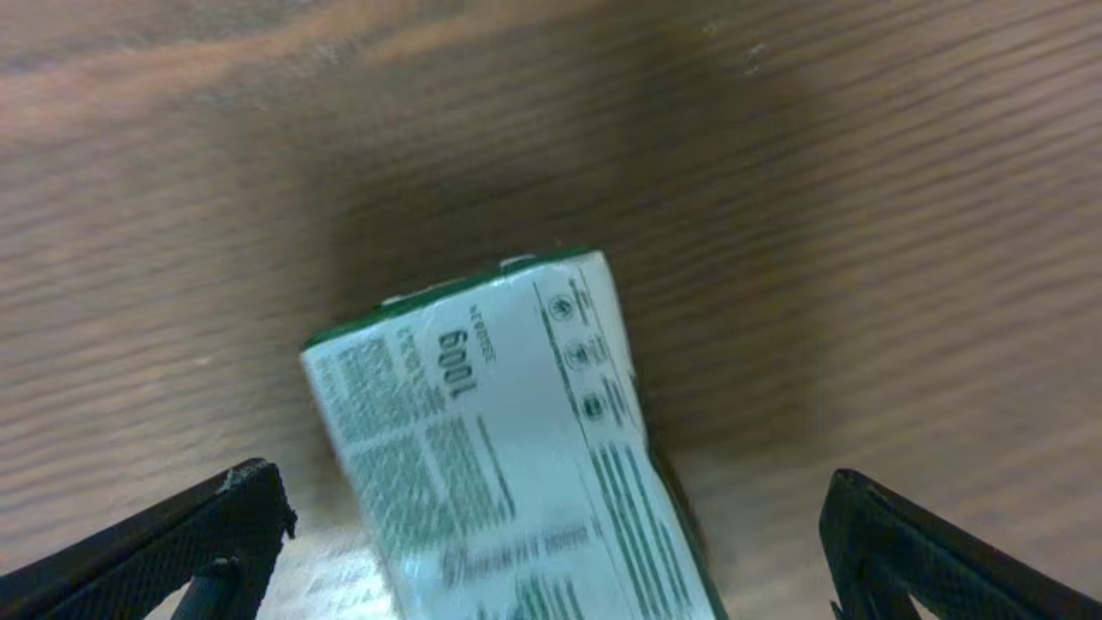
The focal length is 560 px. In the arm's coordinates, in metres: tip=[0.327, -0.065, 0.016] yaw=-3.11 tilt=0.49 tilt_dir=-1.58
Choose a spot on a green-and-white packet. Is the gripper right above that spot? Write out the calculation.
Green-and-white packet: pixel (491, 457)
Spot straight below the gripper: (544, 512)
Gap right in the picture ≈ -0.009 m
Gap up in the picture ≈ 0.010 m
Picture right, in the arm's axes = (cos(yaw), sin(yaw)) = (cos(-3.11), sin(-3.11)) = (-1.000, -0.032)
Picture up, in the arm's axes = (-sin(yaw), cos(yaw)) = (0.032, -1.000)
Move = gap right * picture right + gap up * picture up = -0.009 * (-1.000, -0.032) + 0.010 * (0.032, -1.000) = (0.009, -0.010) m
New position = tip + move = (0.327, -0.065) + (0.009, -0.010) = (0.336, -0.075) m
Distance to move = sqrt(0.009^2 + (-0.010)^2) = 0.013 m
Lined up (within 0.02 m)? 0.013 < 0.02, so yes
